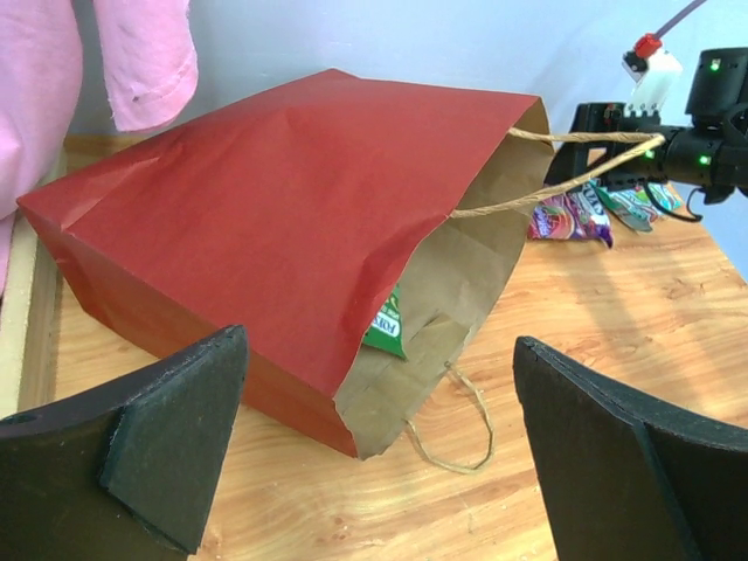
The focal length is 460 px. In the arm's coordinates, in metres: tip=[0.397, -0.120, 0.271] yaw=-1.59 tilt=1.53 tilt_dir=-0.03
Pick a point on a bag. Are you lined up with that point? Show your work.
Bag: pixel (291, 199)
Where the gripper would land if it went straight down: (289, 502)
Offset right in the image ≈ -0.038 m
Offset up in the image ≈ 0.128 m
Image right, in the arm's axes = (cos(yaw), sin(yaw)) = (cos(-1.59), sin(-1.59)) = (-0.019, -1.000)
Image up, in the arm's axes = (-sin(yaw), cos(yaw)) = (1.000, -0.019)
Move = offset right · image right + offset up · image up = -0.038 · (-0.019, -1.000) + 0.128 · (1.000, -0.019) = (0.129, 0.036) m
Goal = tip + move = (0.397, -0.120) + (0.129, 0.036) = (0.526, -0.084) m
Length of the move = √(0.129² + 0.036²) = 0.134 m
Lined up (within 0.02 m)? 0.134 ≥ 0.02, so no
